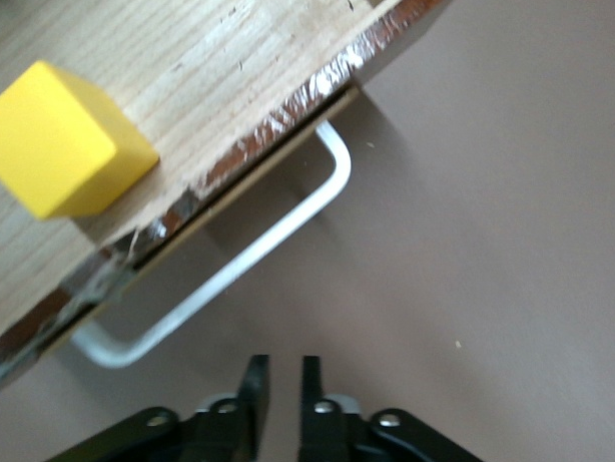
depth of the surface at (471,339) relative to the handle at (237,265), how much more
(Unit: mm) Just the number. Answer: 142
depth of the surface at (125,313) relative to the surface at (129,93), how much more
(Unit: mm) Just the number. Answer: 131
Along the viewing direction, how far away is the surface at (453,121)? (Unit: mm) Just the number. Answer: 323
